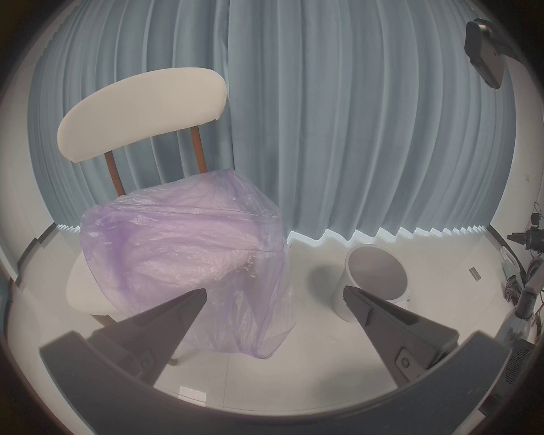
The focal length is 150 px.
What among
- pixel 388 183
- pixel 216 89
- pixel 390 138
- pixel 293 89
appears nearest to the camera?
pixel 216 89

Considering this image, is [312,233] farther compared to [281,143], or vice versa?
[312,233]

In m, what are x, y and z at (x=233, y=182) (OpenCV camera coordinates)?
(-0.090, -0.083, 0.328)

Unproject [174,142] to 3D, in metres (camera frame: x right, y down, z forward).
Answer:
(-0.426, -0.331, 0.523)

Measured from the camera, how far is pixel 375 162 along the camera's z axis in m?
0.519

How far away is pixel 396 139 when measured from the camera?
1.580 feet

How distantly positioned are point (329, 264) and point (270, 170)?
1.749ft

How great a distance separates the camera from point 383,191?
0.624 metres

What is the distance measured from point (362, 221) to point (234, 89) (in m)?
0.892

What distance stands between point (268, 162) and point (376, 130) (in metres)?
0.478

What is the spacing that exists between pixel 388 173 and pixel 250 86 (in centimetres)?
70.8

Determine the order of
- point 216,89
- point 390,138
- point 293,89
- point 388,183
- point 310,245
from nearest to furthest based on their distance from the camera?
point 216,89, point 293,89, point 390,138, point 388,183, point 310,245

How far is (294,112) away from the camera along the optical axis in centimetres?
48.7

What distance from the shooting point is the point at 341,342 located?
38.7 cm

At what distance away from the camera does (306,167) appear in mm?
626

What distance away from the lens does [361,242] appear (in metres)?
0.784

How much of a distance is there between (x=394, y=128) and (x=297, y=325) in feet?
2.981

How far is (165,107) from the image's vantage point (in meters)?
0.271

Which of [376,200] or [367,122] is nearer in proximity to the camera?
[367,122]

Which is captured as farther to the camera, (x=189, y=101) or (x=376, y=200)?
(x=376, y=200)

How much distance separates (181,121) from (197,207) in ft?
0.913

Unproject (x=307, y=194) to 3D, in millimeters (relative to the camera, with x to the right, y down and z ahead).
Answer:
(171, -112, 690)

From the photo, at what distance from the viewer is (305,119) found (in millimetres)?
519
